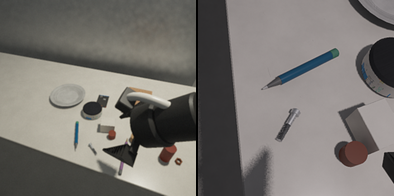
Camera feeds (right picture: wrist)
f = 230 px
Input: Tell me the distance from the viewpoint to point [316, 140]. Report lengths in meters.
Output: 0.301 meters
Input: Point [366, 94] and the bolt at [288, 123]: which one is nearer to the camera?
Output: The bolt at [288, 123]
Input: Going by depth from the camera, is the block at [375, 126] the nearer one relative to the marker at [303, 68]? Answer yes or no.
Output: Yes
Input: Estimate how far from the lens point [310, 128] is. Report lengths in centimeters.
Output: 30.7 centimeters
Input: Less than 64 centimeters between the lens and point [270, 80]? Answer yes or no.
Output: Yes
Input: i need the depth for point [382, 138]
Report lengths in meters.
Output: 0.269 meters
